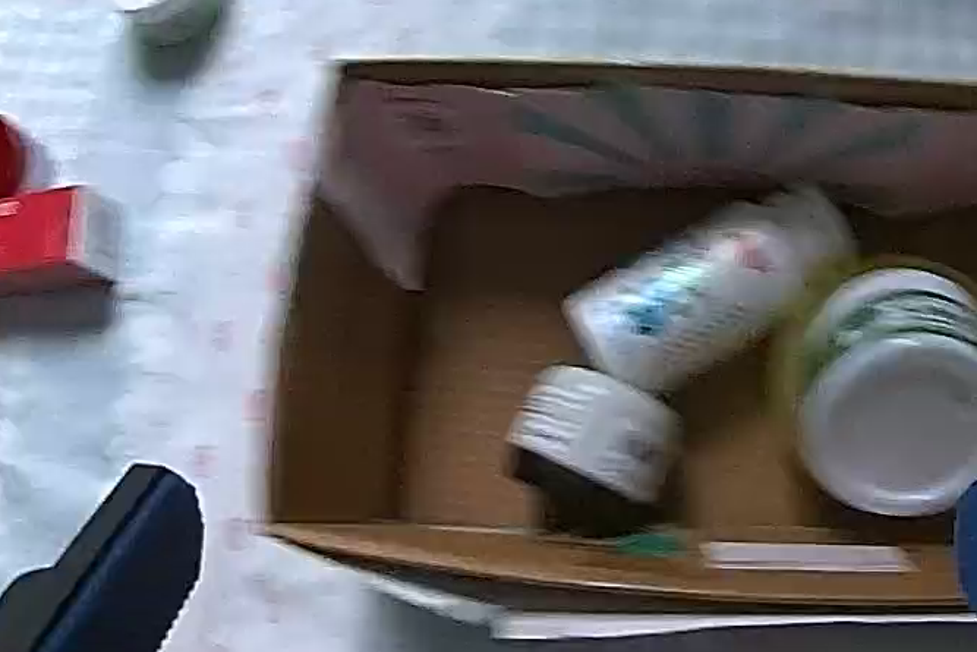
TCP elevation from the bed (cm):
22.9
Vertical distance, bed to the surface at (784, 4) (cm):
0.0
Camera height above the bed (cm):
36.1
